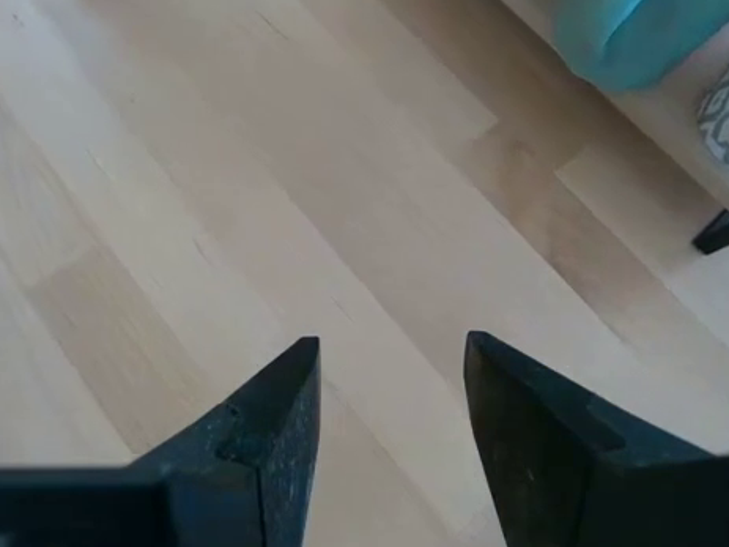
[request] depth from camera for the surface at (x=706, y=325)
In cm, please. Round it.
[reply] The surface at (x=706, y=325) sits about 30 centimetres away.
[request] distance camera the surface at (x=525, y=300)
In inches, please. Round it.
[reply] Looks like 11 inches.
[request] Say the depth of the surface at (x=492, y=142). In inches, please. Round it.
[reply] Looks like 13 inches.
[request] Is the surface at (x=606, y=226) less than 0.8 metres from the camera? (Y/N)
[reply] Y
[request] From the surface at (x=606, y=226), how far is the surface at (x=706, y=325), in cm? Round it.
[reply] I'd say 8 centimetres.
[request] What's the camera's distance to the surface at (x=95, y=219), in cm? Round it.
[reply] 27 centimetres or so.
